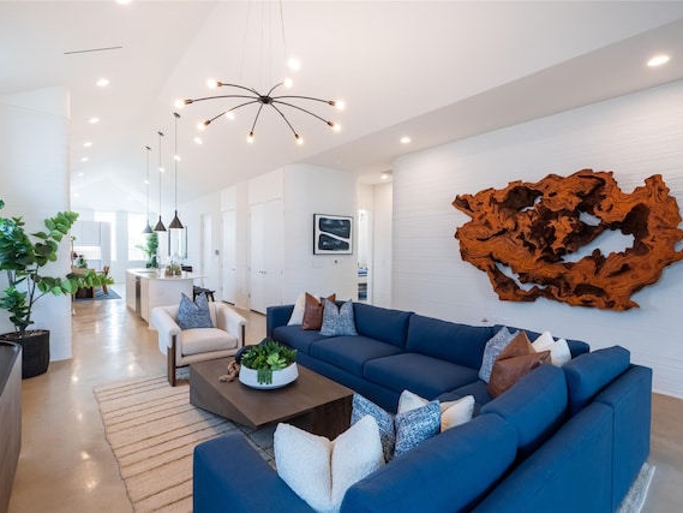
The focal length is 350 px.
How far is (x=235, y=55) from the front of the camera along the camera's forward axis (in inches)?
178

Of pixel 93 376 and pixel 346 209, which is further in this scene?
pixel 346 209

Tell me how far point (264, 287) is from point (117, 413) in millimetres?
4393

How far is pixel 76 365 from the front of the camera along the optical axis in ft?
13.4

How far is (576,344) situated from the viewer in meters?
2.53

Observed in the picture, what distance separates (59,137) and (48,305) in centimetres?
209

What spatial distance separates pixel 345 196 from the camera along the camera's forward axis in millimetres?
6965

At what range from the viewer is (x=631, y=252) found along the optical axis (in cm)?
339

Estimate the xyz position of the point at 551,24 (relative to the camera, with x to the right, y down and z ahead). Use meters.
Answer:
(1.66, -1.83, 2.81)

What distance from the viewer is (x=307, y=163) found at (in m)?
6.42

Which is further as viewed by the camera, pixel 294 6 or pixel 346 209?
pixel 346 209

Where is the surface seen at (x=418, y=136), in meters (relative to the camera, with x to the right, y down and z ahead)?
(1.03, -1.61, 4.73)

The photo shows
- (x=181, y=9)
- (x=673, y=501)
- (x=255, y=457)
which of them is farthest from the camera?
(x=181, y=9)

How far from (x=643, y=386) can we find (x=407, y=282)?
11.7ft

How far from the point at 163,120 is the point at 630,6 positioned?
23.7 feet

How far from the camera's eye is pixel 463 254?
4658mm

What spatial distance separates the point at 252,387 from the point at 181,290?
4241mm

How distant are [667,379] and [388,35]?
4205mm

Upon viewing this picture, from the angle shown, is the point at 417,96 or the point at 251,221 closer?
the point at 417,96

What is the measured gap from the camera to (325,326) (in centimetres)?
389

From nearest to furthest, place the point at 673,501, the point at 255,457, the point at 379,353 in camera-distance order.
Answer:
the point at 255,457
the point at 673,501
the point at 379,353

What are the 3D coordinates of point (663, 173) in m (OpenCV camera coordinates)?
(3.02, -0.78, 3.37)

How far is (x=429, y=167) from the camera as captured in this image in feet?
17.4
